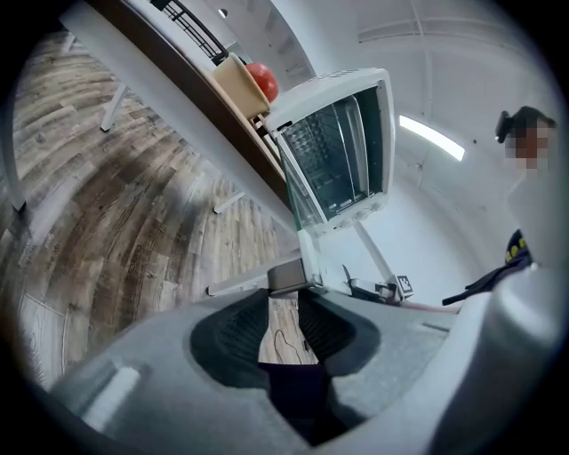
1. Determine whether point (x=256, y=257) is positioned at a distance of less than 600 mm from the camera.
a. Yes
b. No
b.
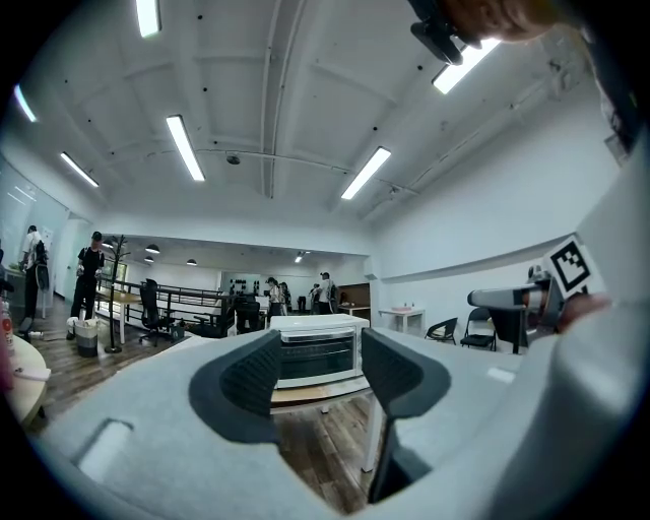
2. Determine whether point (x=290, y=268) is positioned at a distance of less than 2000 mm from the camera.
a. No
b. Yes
a.
